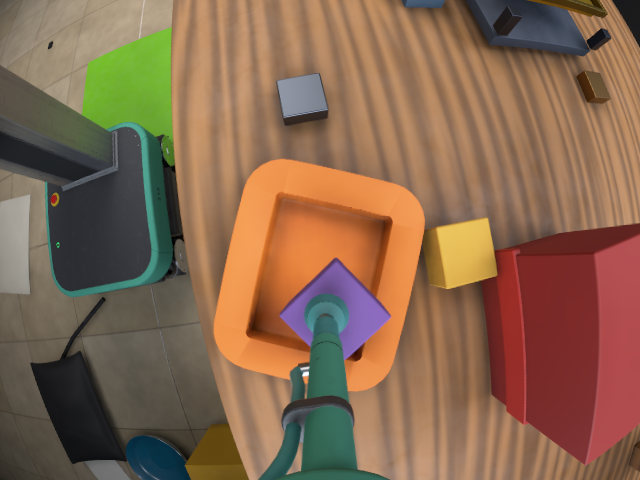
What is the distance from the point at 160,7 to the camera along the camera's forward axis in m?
1.17

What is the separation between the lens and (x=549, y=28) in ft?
1.04

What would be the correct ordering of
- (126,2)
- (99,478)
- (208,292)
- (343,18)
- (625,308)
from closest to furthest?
(625,308), (208,292), (343,18), (99,478), (126,2)

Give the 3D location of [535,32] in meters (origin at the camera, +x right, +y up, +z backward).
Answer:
(0.316, 0.304, -0.316)

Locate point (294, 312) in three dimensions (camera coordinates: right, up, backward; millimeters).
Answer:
(-19, -53, -227)

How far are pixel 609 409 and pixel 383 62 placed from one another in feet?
1.41

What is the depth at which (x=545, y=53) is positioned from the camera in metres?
0.35

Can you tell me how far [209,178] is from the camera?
334 mm

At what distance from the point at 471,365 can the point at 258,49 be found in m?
0.47

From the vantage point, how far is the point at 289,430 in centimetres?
10.1

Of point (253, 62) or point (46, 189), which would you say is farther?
point (46, 189)

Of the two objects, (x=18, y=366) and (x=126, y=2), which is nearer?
(x=18, y=366)

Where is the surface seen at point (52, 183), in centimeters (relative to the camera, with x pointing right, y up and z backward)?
(-88.9, 18.8, -77.5)

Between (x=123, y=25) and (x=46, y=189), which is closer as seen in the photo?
(x=46, y=189)

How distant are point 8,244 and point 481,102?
200.3cm

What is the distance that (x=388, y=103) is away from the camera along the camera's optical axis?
341 millimetres

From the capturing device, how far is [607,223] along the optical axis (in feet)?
1.10

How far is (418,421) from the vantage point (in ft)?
1.05

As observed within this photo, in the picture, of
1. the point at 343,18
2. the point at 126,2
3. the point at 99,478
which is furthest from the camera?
the point at 126,2

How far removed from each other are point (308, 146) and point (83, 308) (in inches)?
52.18

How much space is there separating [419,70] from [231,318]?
0.36 meters

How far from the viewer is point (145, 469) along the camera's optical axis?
102.0cm

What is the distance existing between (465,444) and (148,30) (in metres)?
1.87
